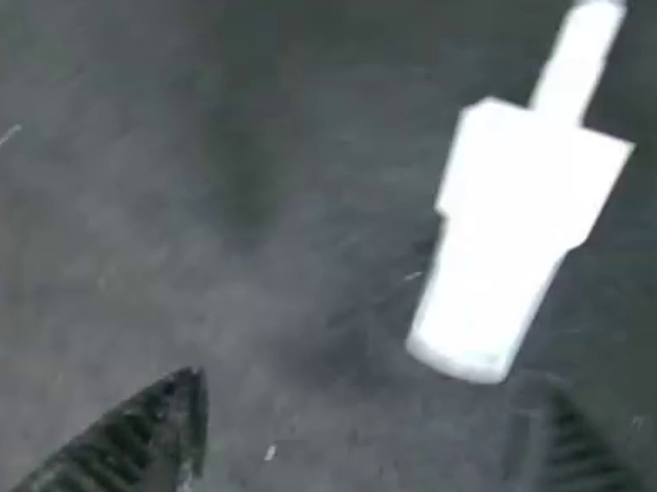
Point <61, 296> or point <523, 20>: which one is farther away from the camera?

point <61, 296>

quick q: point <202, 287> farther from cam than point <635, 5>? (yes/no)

yes

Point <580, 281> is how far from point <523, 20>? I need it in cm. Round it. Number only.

5

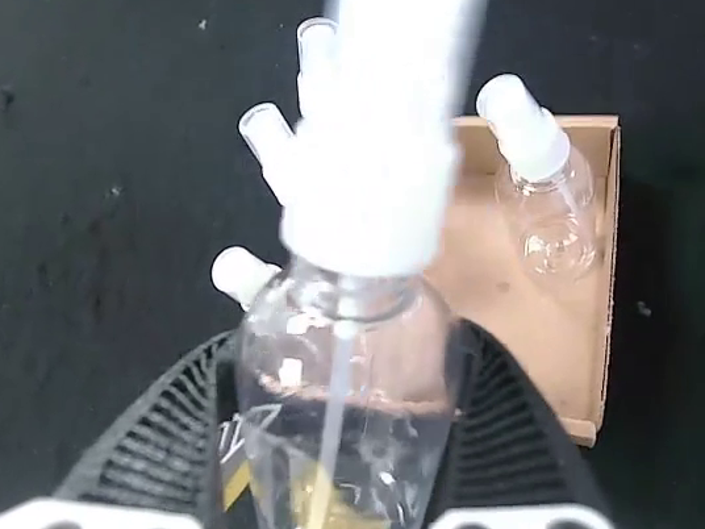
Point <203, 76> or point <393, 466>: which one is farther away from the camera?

point <203, 76>

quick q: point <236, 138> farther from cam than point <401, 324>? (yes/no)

yes

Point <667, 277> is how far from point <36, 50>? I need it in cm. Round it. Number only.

57

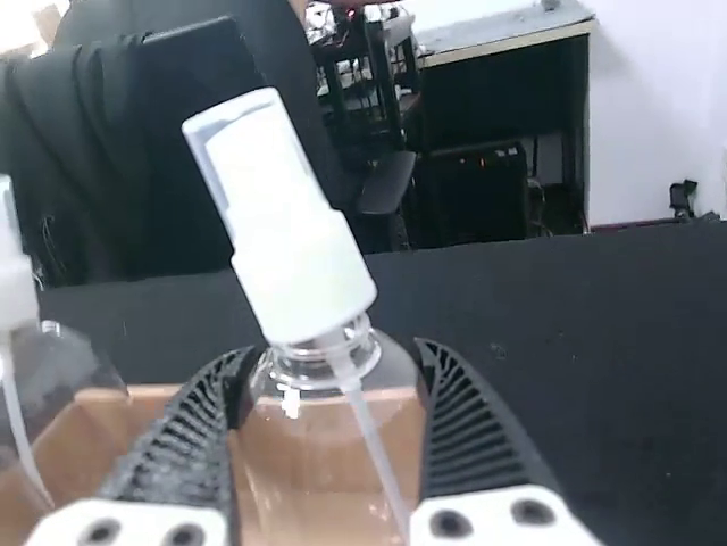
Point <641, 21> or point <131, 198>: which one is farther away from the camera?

point <641, 21>

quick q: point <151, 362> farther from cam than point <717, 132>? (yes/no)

no

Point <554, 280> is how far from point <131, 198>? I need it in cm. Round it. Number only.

44

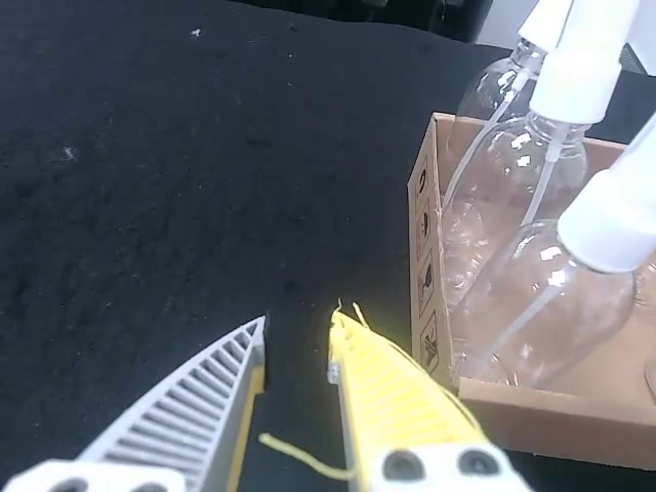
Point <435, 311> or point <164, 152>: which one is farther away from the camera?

point <164, 152>

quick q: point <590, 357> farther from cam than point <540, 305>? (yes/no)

yes

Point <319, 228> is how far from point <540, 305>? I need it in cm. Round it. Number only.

14

